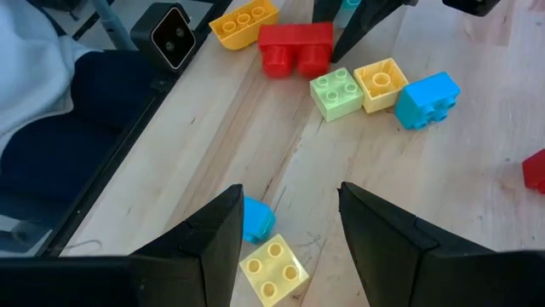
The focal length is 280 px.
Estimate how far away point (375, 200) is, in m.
0.087
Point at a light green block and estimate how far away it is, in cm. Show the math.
Position in the image: (335, 90)
Endpoints: (328, 73), (345, 115)
Apparent size = sqrt((345 - 328)**2 + (115 - 73)**2) = 45 px
Physical size ~ 3.6 cm
Depth = focal length * physical size / apparent size = 280 * 3.6 / 45 = 22.4 cm
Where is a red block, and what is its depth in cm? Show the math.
Position in the image: (294, 43)
Endpoints: (261, 50), (332, 50)
Apparent size = 332 - 261 = 71 px
Physical size ~ 6.1 cm
Depth = focal length * physical size / apparent size = 280 * 6.1 / 71 = 24.1 cm
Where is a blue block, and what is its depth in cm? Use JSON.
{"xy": [427, 101], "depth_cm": 18.7}
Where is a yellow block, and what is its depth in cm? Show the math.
Position in the image: (273, 269)
Endpoints: (252, 285), (294, 256)
Apparent size = sqrt((294 - 252)**2 + (285 - 256)**2) = 51 px
Physical size ~ 3.0 cm
Depth = focal length * physical size / apparent size = 280 * 3.0 / 51 = 16.5 cm
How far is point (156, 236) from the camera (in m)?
0.209
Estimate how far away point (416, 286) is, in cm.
6.0
